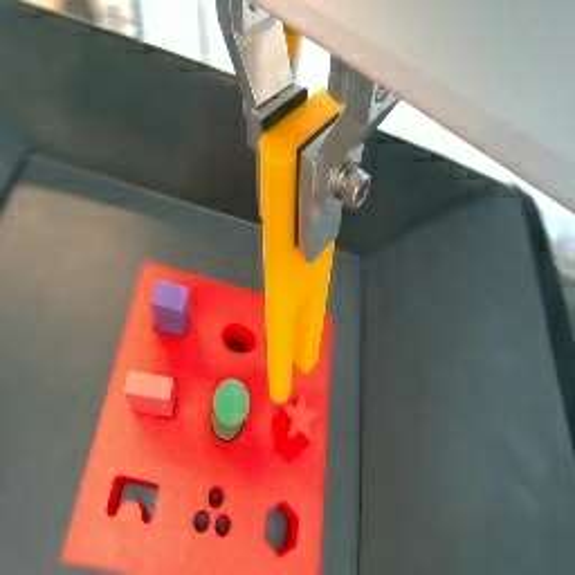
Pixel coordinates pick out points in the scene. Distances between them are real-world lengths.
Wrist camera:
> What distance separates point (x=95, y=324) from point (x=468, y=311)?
44.4 cm
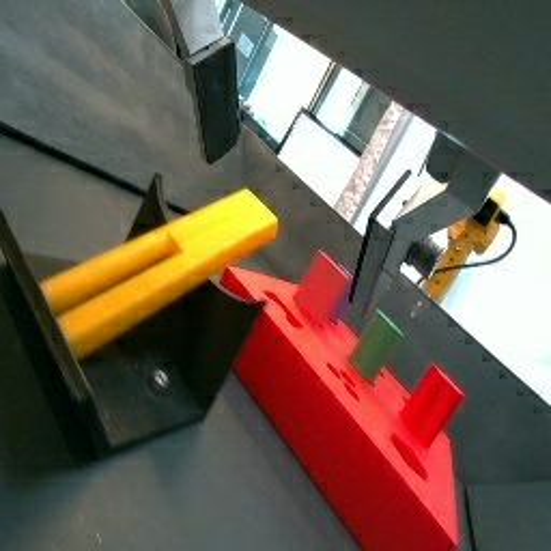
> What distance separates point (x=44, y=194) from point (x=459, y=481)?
59.8 cm
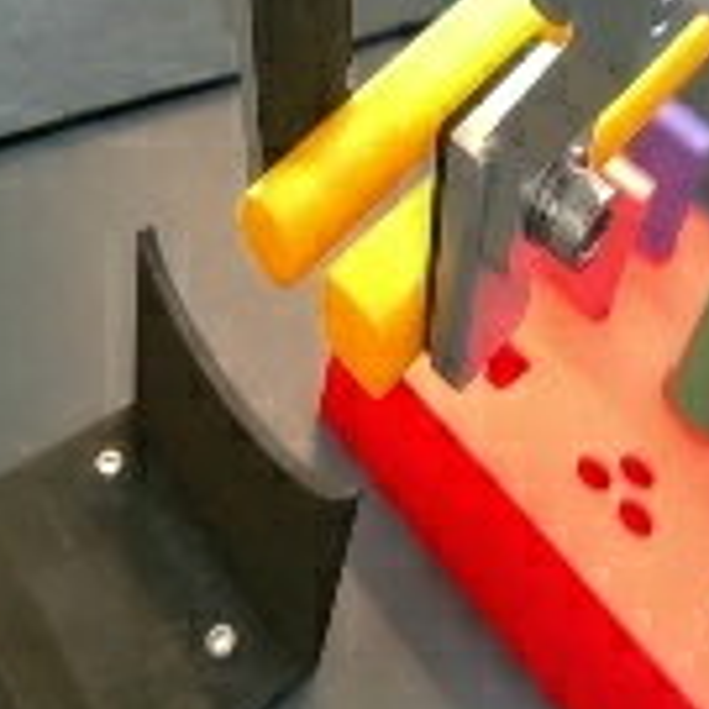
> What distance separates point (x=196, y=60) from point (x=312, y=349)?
19.5 cm
